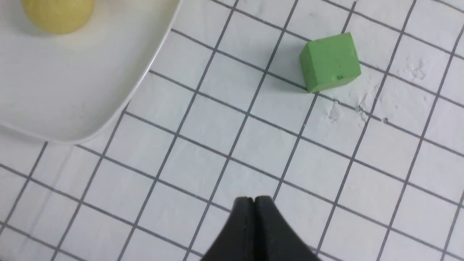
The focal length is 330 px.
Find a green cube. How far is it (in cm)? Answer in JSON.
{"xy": [329, 61], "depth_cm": 25.4}
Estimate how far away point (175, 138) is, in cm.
28.2
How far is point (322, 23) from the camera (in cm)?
29.7
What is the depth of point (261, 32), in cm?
29.4
